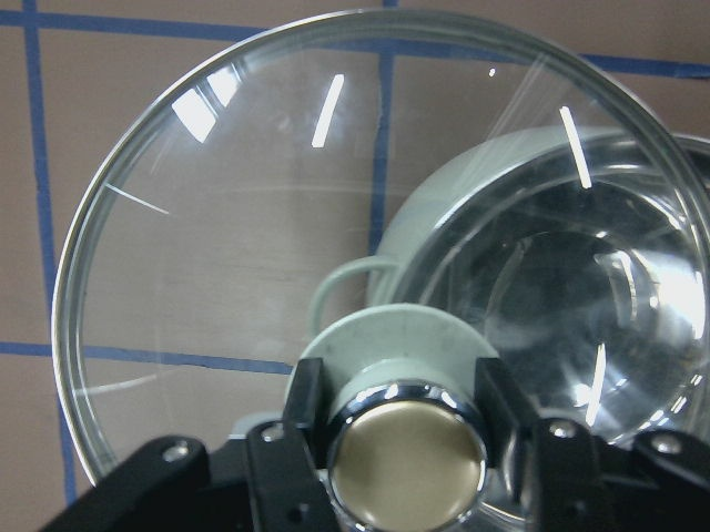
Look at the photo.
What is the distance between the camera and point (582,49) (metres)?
0.358m
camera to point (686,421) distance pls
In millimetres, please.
215mm
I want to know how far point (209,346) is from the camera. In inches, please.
16.5in
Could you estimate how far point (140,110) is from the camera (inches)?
14.7in
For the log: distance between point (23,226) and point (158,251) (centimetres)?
11.5cm
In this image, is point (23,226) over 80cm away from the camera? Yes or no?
no
